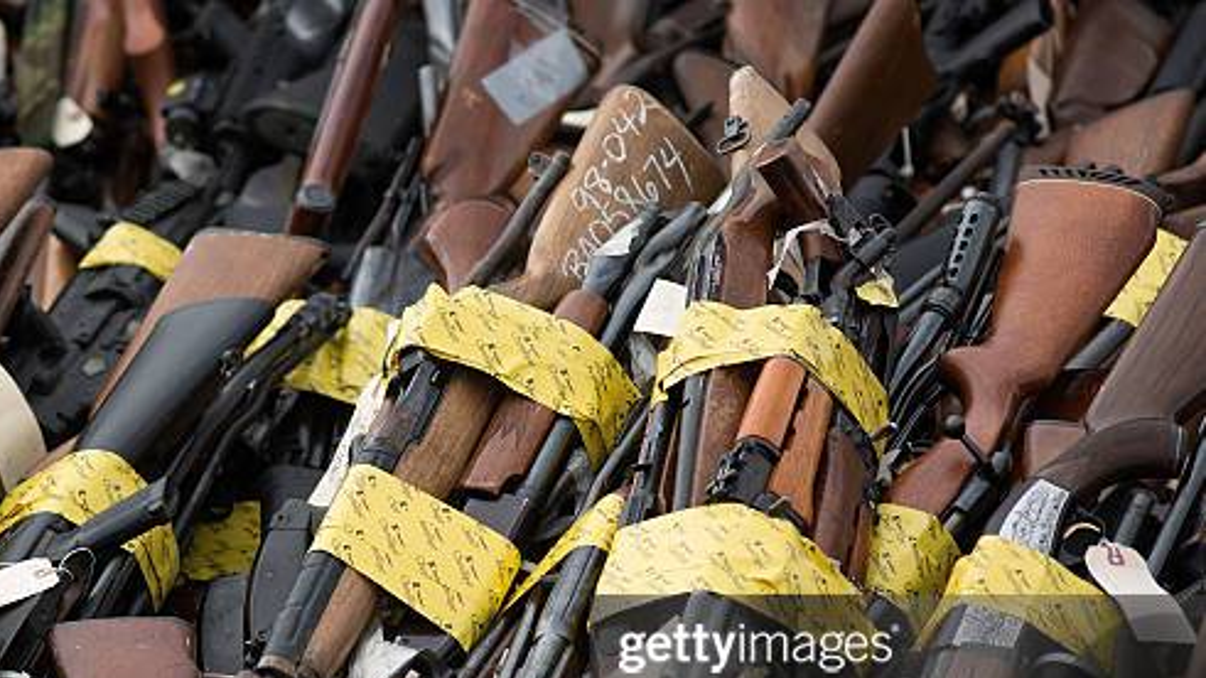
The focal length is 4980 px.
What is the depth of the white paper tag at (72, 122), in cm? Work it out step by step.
Edge pixels: (69, 96), (69, 148)
Physical size ≈ 8.8 cm
Apparent size = 148 - 96 = 52 px
Distance = focal length * physical size / apparent size = 4980 * 8.8 / 52 = 842.8 cm
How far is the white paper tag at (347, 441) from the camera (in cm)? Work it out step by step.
Edge pixels: (382, 376), (317, 508)
Physical size ≈ 18.3 cm
Apparent size = sqrt((382 - 317)^2 + (508 - 376)^2) = 147 px
Distance = focal length * physical size / apparent size = 4980 * 18.3 / 147 = 620.0 cm
